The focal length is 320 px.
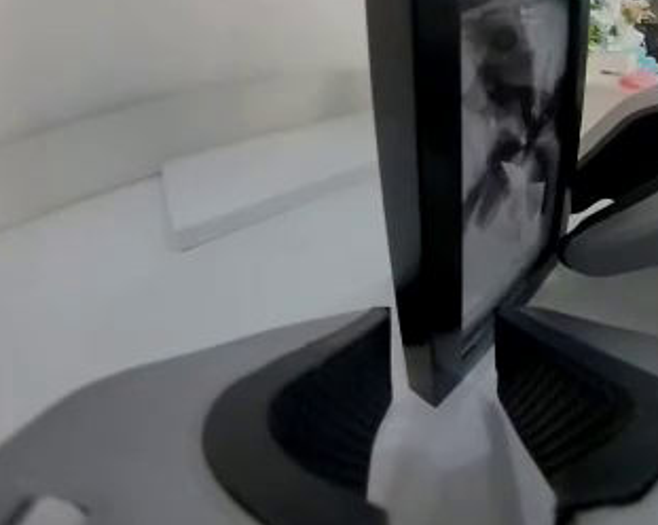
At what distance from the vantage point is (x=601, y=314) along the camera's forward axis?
121 mm

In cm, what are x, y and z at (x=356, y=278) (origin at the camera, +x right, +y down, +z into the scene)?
(1.5, 0.9, 18.6)

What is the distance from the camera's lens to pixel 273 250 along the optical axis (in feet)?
0.733

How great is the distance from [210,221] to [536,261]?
21.4cm

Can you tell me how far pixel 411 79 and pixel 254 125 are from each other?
40.4 centimetres

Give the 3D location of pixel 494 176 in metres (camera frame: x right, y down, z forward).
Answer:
(0.050, -0.025, 0.088)

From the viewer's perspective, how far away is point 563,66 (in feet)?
0.274

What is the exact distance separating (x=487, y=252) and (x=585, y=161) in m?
0.098

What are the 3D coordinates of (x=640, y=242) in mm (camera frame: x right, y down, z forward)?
(119, 1, 88)

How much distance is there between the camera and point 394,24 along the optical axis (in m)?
0.054

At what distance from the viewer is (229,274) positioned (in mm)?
212

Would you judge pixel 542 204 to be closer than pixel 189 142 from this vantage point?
Yes

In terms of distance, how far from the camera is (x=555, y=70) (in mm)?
82

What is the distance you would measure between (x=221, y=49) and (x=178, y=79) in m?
0.064

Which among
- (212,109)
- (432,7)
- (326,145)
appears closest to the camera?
(432,7)

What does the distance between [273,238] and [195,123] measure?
252 millimetres

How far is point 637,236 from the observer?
0.286ft

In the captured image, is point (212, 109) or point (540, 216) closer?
point (540, 216)

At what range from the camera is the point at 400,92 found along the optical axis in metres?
0.062

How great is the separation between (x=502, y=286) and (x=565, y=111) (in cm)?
7.8

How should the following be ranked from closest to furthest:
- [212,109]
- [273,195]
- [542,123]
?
[542,123]
[273,195]
[212,109]

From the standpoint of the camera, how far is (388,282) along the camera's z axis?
178 millimetres

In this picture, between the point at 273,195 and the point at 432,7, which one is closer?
the point at 432,7
